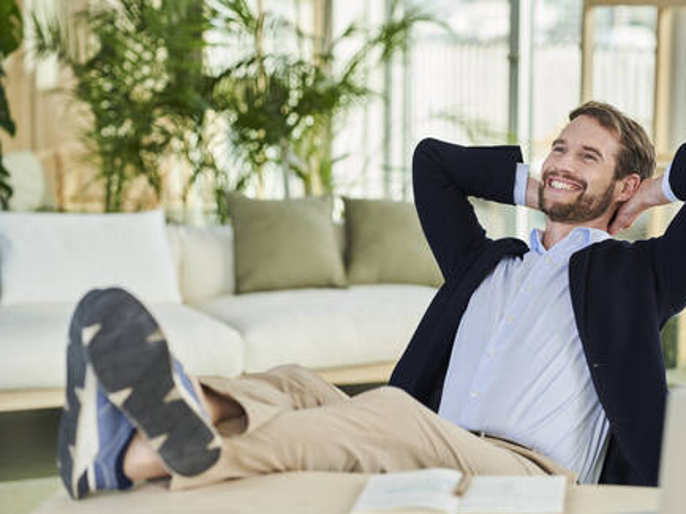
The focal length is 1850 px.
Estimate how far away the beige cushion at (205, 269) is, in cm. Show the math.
Endpoints: (198, 226), (198, 303)
Actual size ≈ 27.2 cm
Apparent size = 303 - 226 = 77 px
Distance = focal length · actual size / apparent size = 1850 · 27.2 / 77 = 653.5 cm
